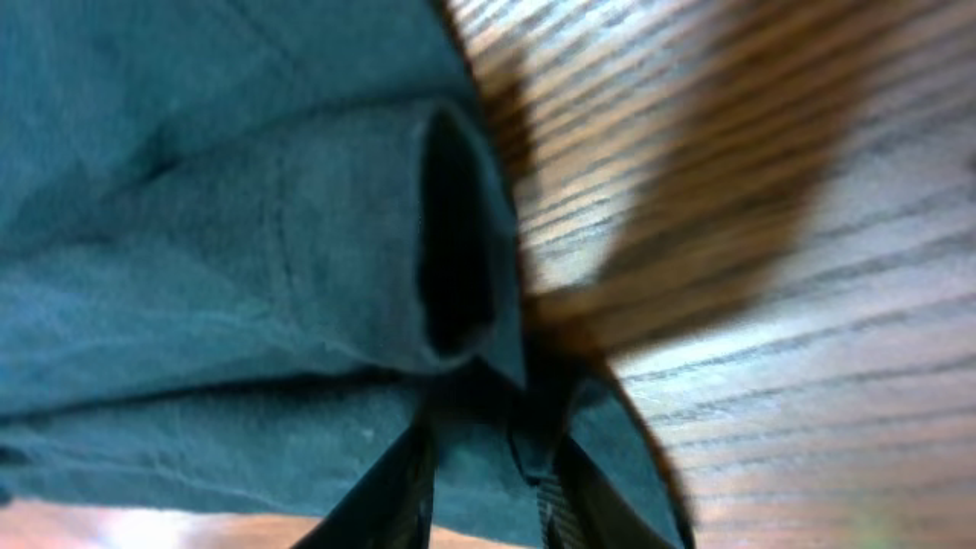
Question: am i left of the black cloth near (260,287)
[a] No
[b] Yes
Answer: [a] No

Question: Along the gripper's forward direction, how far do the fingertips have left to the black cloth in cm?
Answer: 1.3 cm

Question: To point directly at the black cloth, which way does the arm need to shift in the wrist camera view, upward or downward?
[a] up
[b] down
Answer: [a] up

